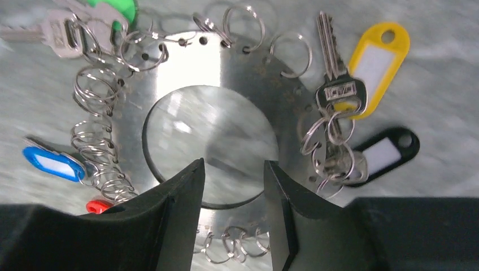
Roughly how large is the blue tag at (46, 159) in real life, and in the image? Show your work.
Real size ~ 4.6 cm
Opposite edges: (23, 152), (85, 173)
Size in the image = sqrt((85 - 23)**2 + (173 - 152)**2) = 65 px
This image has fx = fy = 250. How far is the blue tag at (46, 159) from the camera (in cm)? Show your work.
Depth = focal length * real size / size in the image = 250 * 4.6 / 65 = 17.7 cm
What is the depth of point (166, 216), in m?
0.077
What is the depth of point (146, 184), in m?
0.171
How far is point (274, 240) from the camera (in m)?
0.096
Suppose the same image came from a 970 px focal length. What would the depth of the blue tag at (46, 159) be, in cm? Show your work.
Depth = focal length * real size / size in the image = 970 * 4.6 / 65 = 68.6 cm
